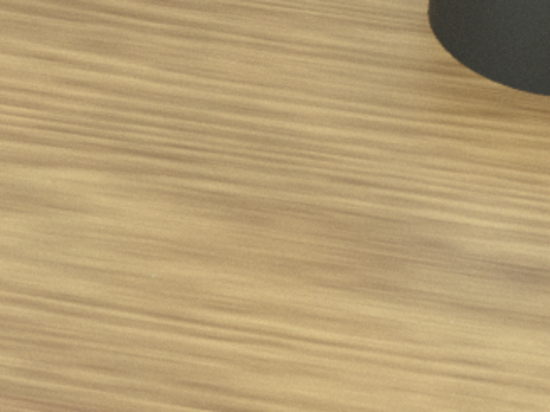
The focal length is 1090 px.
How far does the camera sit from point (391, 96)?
31.6 centimeters
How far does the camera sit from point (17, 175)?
28.8 centimeters
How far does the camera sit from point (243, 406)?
23.8 centimeters
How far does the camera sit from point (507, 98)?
31.7 centimeters
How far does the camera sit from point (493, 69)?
32.0 centimeters
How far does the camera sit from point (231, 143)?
29.9 centimeters
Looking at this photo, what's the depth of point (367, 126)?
30.6 centimeters
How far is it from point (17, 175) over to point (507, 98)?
13.9 centimeters
